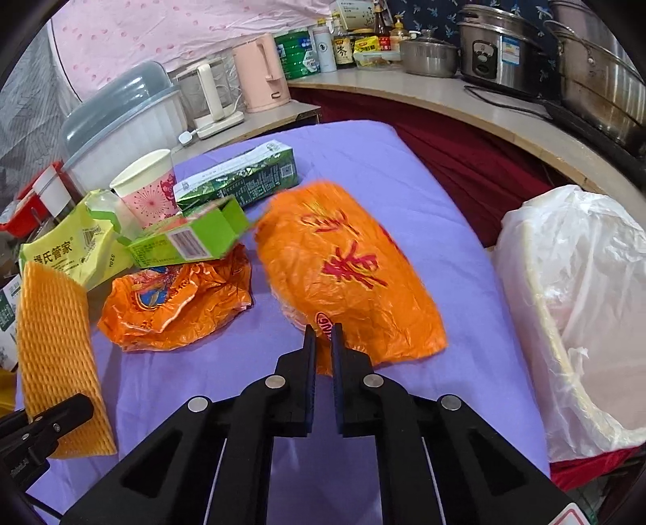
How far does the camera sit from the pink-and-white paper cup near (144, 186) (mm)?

I'd estimate 185 mm.

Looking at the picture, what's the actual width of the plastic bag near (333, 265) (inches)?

I'd say 3.0 in.

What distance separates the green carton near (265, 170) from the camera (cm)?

It's about 21.8 cm away.

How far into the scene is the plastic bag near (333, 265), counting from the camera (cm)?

Roughly 13.4 cm from the viewpoint.

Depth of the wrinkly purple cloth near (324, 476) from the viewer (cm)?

Roughly 9.4 cm.

